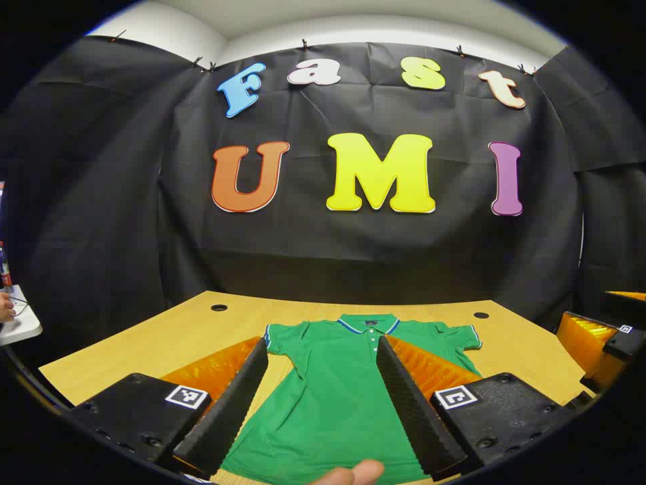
### Which is farther away in this picture, the wooden table at <169, 337> or the green polo shirt at <331, 397>?
wooden table

### Depth to point <402, 182>, please. Give it in inches. Just the number.
23.9

### is point <320, 172> further away than 10 in from cam
Reply YES or NO.
YES

### How far is point <162, 294> from me, looking through this camera (inches)? Just the number.
27.5

